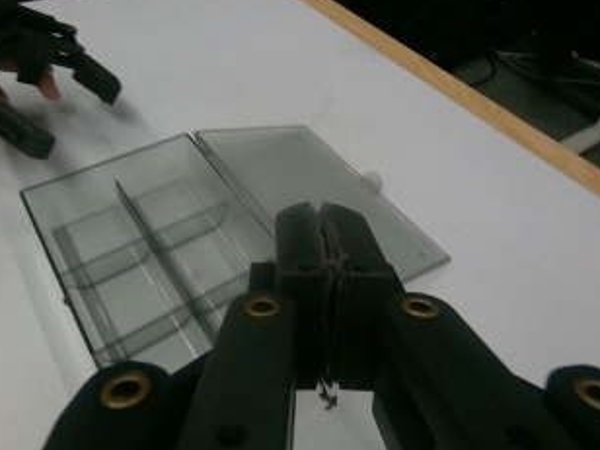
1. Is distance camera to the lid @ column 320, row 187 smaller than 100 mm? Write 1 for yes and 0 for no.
0
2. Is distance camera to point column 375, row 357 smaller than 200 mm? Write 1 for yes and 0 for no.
1
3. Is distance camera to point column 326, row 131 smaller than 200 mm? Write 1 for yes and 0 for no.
0
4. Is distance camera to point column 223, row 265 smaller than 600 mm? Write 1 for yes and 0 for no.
1
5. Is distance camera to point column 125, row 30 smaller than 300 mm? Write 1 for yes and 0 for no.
0
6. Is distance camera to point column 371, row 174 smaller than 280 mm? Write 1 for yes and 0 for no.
0
